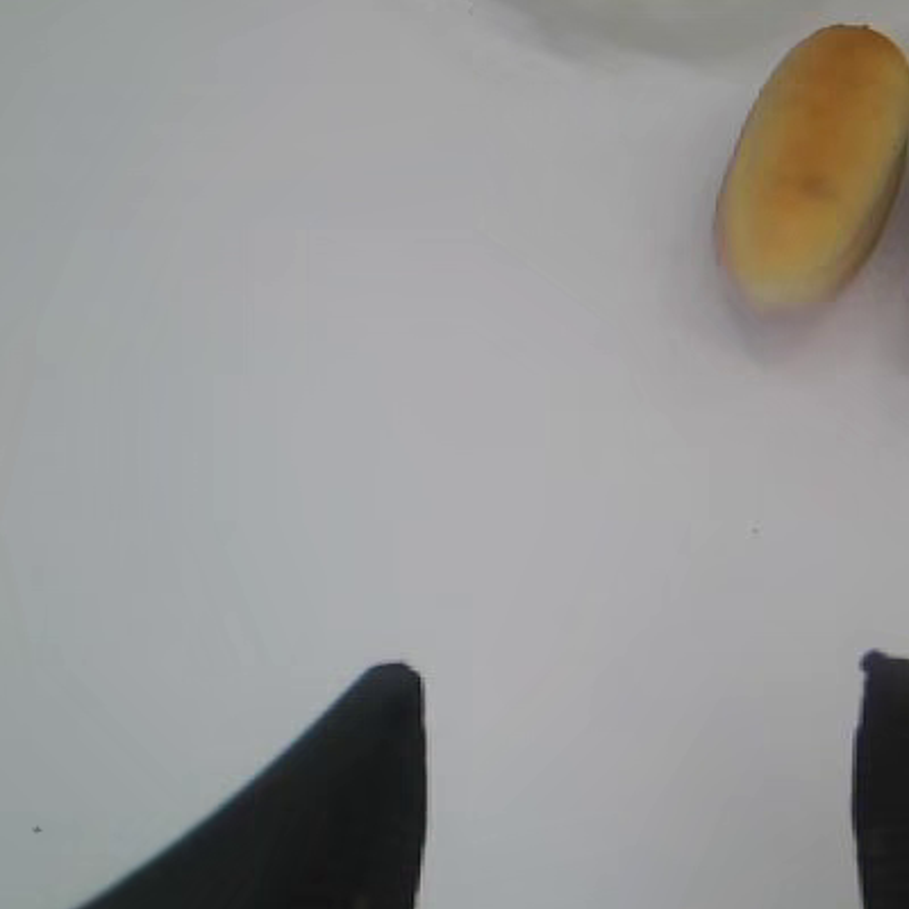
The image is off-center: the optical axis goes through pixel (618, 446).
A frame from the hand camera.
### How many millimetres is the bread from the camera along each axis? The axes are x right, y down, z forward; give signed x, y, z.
(65, -92, 368)

